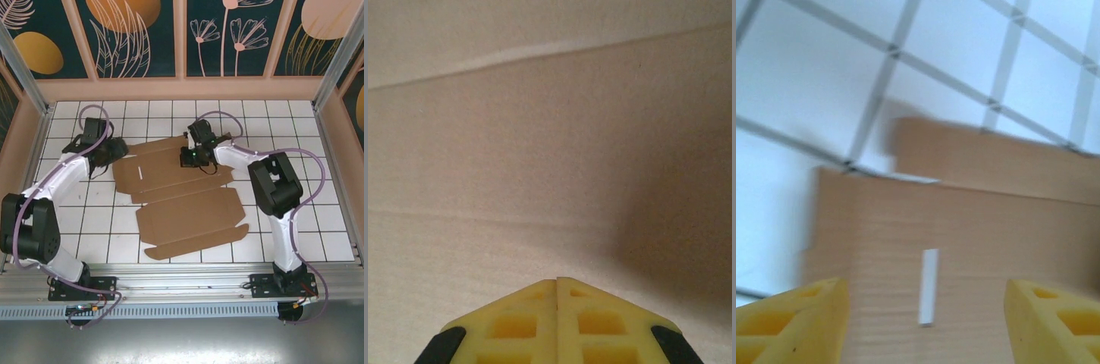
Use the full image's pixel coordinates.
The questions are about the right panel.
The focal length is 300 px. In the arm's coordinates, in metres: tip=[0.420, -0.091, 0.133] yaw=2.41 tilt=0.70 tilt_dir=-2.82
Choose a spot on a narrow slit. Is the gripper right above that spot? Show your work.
Narrow slit: pixel (927, 286)
Where the gripper would land: (854, 254)
Offset right in the picture: about 0.057 m
Offset up in the picture: about -0.026 m
Picture right, in the arm's axes = (cos(yaw), sin(yaw)) = (cos(2.41), sin(2.41)) = (-0.744, 0.668)
Picture up, in the arm's axes = (-sin(yaw), cos(yaw)) = (-0.668, -0.744)
Move = offset right * picture right + offset up * picture up = 0.057 * (-0.744, 0.668) + (-0.026) * (-0.668, -0.744) = (-0.025, 0.057) m
Goal = tip + move = (0.420, -0.091) + (-0.025, 0.057) = (0.395, -0.034) m
Distance to move = sqrt((-0.025)^2 + 0.057^2) = 0.062 m
Lined up (within 0.02 m)? 0.062 >= 0.02, so no
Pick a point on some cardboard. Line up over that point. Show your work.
Cardboard: pixel (1006, 227)
Where the gripper would land: (854, 254)
Offset right in the picture: about 0.131 m
Offset up in the picture: about 0.019 m
Picture right, in the arm's axes = (cos(yaw), sin(yaw)) = (cos(2.41), sin(2.41)) = (-0.744, 0.668)
Picture up, in the arm's axes = (-sin(yaw), cos(yaw)) = (-0.668, -0.744)
Move = offset right * picture right + offset up * picture up = 0.131 * (-0.744, 0.668) + 0.019 * (-0.668, -0.744) = (-0.110, 0.073) m
Goal = tip + move = (0.420, -0.091) + (-0.110, 0.073) = (0.310, -0.018) m
Distance to move = sqrt((-0.110)^2 + 0.073^2) = 0.132 m
Lined up before the move (within 0.02 m)? 0.132 >= 0.02, so no
